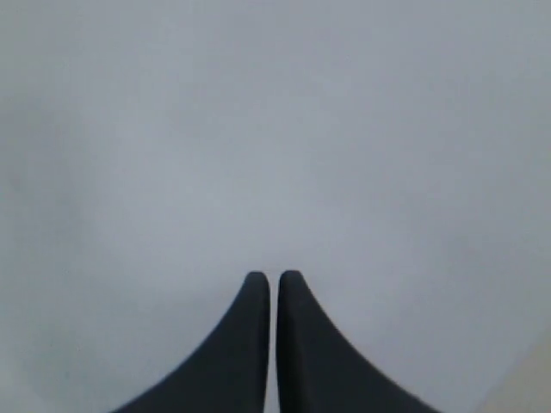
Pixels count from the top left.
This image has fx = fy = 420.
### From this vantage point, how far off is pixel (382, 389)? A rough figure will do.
Maybe 7 centimetres.

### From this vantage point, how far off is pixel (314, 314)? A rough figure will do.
Maybe 9 centimetres.

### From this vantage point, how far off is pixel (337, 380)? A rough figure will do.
Maybe 7 centimetres.

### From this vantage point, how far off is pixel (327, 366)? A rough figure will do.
Maybe 7 centimetres.

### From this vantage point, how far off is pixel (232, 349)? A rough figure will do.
Maybe 8 centimetres.

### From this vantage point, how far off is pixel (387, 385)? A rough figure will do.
Maybe 7 centimetres.

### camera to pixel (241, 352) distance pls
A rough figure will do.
That's 8 centimetres.

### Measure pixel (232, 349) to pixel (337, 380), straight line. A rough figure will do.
2 centimetres

